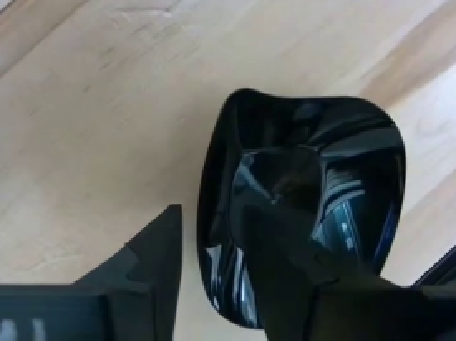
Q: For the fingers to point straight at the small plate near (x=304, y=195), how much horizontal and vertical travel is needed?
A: right: 3.1 cm and up: 0.7 cm
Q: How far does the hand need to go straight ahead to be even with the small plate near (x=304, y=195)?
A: 0.6 cm
